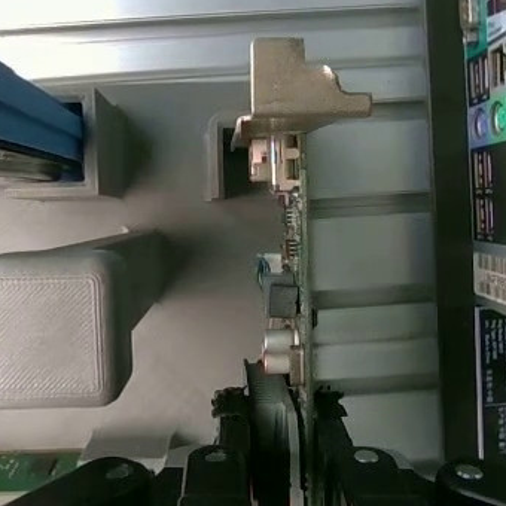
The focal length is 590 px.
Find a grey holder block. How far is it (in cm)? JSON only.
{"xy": [54, 316], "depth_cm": 10.7}
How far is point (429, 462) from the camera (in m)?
0.261
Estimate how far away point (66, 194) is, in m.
0.210
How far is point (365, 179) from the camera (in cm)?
25.1
